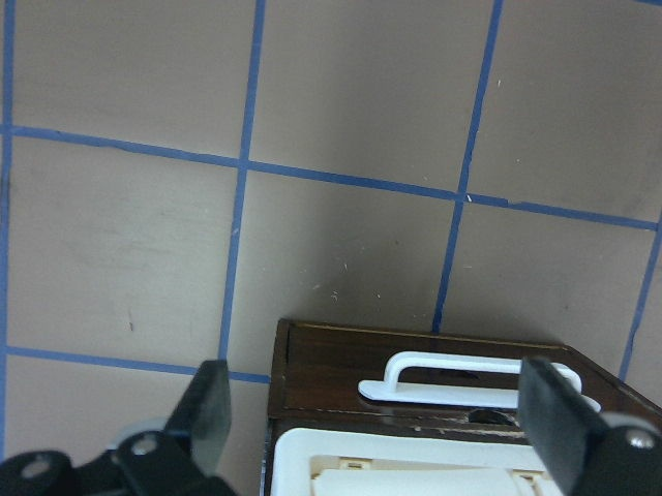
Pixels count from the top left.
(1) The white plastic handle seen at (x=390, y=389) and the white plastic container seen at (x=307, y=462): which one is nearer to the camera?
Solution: The white plastic container.
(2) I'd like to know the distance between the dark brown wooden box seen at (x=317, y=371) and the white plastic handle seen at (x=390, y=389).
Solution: Roughly 3 in.
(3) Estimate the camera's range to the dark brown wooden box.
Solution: Roughly 17 in.
